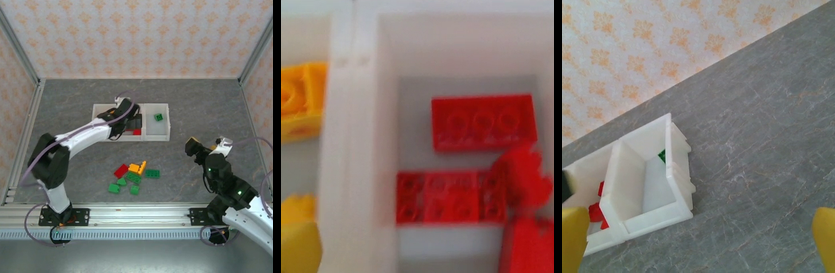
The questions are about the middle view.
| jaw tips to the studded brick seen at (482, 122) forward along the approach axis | 104 mm |
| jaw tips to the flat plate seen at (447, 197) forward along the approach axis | 75 mm |
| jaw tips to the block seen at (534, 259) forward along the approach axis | 49 mm |
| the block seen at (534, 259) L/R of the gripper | right |
